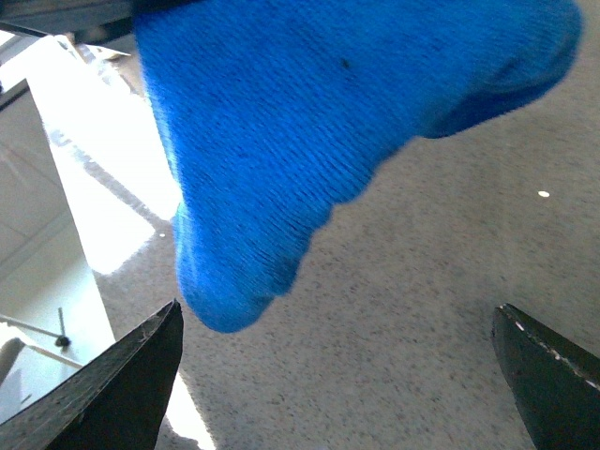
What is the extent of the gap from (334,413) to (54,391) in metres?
0.28

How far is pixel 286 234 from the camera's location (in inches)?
3.96

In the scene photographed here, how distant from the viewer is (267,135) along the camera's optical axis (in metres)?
0.10

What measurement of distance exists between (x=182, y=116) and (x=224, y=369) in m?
0.33

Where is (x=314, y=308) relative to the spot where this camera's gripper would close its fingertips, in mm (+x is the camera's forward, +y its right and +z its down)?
(280, 7, 58)

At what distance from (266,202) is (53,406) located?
6.3 centimetres

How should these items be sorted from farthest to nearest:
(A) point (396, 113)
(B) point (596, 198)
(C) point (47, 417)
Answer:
(B) point (596, 198) → (A) point (396, 113) → (C) point (47, 417)

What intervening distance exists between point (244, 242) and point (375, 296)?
27.6cm

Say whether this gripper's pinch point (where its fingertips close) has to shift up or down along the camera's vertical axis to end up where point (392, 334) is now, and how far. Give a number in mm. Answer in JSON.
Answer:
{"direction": "down", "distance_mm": 70}

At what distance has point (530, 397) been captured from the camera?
85mm

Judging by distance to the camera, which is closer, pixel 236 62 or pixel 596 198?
pixel 236 62

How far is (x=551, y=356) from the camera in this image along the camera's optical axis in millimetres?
78

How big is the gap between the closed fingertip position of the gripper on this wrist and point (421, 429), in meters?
0.23

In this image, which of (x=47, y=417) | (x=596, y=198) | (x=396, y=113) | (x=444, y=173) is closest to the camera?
(x=47, y=417)

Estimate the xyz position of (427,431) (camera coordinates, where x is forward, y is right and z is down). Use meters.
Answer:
(0.272, 0.094, 0.149)

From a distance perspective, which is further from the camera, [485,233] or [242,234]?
[485,233]

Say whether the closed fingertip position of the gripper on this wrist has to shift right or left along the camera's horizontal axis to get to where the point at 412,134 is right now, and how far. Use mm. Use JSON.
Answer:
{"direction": "right", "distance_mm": 21}

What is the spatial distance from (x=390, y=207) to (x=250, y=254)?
34.0 cm

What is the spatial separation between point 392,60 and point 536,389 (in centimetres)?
8.4

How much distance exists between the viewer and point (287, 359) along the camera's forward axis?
1.175 feet

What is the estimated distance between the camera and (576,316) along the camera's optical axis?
0.908 feet

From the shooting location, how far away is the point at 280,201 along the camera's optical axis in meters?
0.10

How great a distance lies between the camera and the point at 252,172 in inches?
3.98

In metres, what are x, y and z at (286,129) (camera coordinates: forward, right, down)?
(0.096, -0.004, -0.026)

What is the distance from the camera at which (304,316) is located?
1.249 ft

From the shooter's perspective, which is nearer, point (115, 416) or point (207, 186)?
point (115, 416)

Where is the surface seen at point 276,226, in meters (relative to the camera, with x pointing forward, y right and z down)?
(0.101, -0.007, -0.001)
